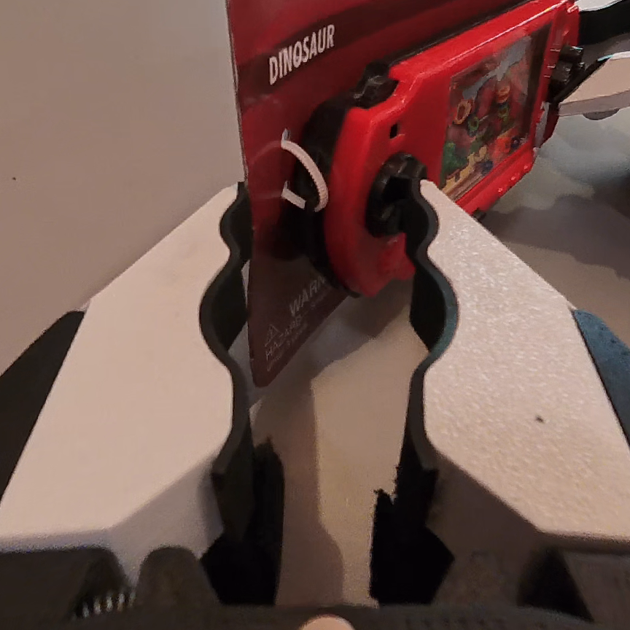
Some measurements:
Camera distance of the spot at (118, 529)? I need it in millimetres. Estimated at 66 mm.
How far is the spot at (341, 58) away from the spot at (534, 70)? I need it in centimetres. Somewhere around 9.0 cm.
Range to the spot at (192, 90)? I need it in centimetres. 24.2 cm or so.
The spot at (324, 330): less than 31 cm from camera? yep
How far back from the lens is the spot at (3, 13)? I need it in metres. Estimated at 0.231 m.
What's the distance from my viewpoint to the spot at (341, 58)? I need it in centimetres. Somewhere near 13.4 cm.
